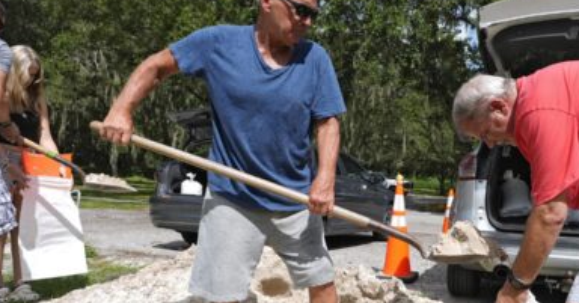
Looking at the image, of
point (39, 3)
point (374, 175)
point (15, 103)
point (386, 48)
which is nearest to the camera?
point (15, 103)

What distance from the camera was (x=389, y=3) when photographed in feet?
47.9

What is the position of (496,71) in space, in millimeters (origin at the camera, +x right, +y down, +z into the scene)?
(1695, -654, 4603)

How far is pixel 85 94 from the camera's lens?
29.0 m

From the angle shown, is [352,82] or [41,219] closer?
[41,219]

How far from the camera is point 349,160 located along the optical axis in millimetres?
8554

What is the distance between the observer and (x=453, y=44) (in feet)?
50.2

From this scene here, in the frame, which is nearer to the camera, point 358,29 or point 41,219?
point 41,219

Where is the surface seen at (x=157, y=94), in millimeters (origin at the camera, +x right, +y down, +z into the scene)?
(-5795, -2540, 26504)

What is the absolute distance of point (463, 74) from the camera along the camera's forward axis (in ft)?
52.1

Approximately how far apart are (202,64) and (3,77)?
5.15ft

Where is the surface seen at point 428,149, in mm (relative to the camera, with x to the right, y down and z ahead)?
(9145, -98, 37245)

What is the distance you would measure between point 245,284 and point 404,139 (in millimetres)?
35509

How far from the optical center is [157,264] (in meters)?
4.65

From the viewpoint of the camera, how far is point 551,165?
2.03 meters

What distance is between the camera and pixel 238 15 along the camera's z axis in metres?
15.2

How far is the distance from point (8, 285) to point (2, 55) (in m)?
2.22

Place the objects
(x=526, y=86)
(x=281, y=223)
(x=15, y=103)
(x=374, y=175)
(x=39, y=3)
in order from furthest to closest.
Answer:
(x=39, y=3), (x=374, y=175), (x=15, y=103), (x=281, y=223), (x=526, y=86)

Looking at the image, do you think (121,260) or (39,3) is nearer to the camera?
(121,260)

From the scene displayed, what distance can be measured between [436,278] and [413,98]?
2319 centimetres

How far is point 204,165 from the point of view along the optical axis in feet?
9.09

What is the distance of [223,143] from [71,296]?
2.16m

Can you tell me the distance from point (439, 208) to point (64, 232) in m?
15.8
